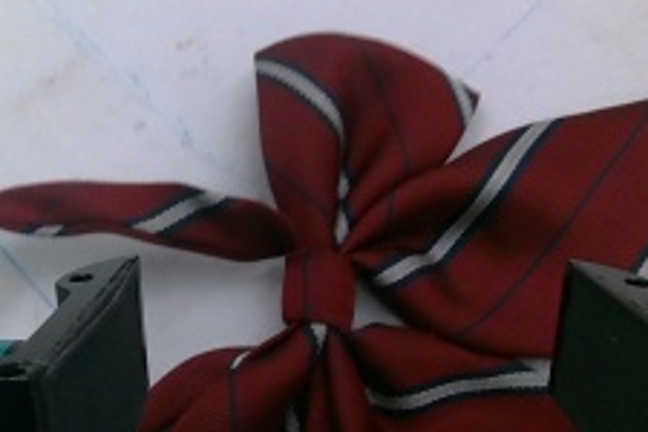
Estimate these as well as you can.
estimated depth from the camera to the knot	13.3 centimetres
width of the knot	1.5 centimetres
